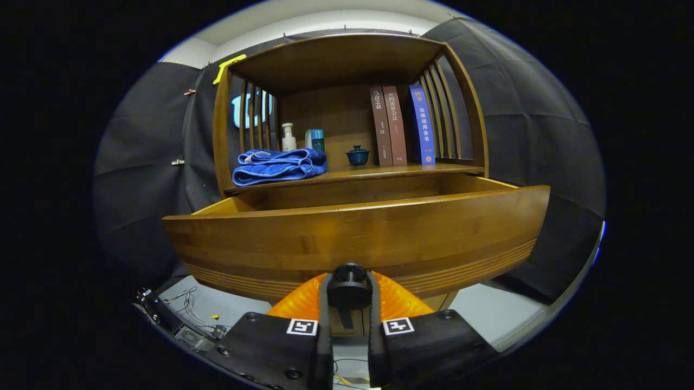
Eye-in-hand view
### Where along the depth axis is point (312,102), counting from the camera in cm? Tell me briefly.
In this image, the depth of point (312,102) is roughly 55.3 cm.

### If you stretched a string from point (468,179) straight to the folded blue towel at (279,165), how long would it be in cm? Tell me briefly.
The 3D distance between point (468,179) and the folded blue towel at (279,165) comes to 37.0 cm.

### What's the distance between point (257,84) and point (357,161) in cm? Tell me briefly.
The direct distance between point (257,84) and point (357,161) works out to 45.0 cm.

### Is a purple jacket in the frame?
no

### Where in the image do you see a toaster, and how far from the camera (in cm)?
The camera can't see the toaster from here.

